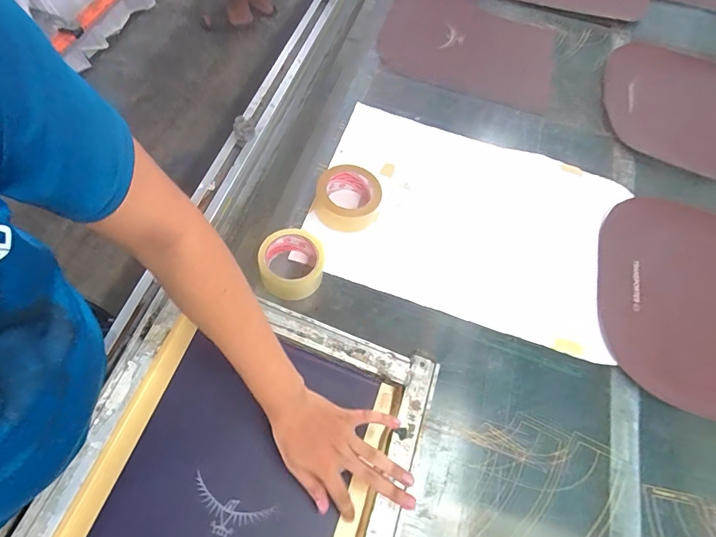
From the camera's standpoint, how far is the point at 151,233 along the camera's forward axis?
0.348 meters

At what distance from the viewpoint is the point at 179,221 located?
0.359 metres

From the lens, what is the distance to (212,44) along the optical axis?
6.290 feet

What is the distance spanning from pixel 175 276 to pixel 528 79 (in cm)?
92.2

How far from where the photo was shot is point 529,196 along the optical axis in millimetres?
846

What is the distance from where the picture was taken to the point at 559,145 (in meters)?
0.879

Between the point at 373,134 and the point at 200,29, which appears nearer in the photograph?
the point at 373,134

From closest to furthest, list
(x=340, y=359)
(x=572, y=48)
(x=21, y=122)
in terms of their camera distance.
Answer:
(x=21, y=122) → (x=340, y=359) → (x=572, y=48)

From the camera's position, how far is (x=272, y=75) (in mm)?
810

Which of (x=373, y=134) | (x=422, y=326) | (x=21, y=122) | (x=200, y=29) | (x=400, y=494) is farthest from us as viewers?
(x=200, y=29)

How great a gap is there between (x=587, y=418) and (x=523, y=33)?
87.2 centimetres

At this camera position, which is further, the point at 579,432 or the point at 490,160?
the point at 490,160

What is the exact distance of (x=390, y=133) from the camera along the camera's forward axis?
819 mm

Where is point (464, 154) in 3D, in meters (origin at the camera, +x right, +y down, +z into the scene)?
(0.200, -0.219, 0.833)

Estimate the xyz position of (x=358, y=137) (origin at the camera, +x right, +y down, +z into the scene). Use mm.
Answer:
(-3, -249, 805)

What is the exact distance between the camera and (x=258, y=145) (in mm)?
750

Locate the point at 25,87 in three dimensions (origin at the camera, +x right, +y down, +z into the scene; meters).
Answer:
(-0.187, -0.101, 0.218)

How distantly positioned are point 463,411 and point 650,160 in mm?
626

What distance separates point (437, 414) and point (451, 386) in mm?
45

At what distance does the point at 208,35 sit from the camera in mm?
1921

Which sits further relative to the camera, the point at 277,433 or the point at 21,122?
the point at 277,433

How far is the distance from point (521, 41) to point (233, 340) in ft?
3.278

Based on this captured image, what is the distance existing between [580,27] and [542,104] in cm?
26.1
